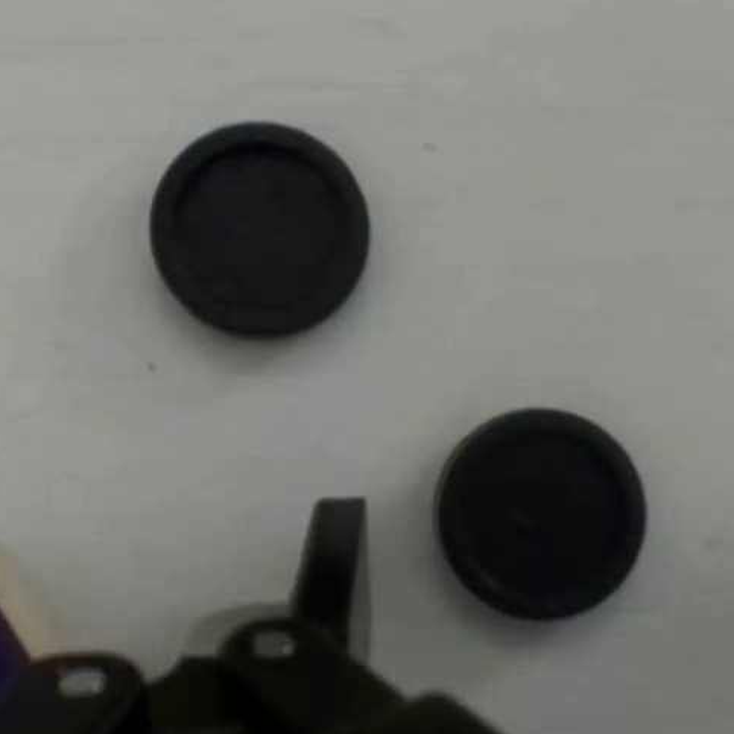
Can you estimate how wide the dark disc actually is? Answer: 0.031 metres
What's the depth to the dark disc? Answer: 0.163 metres
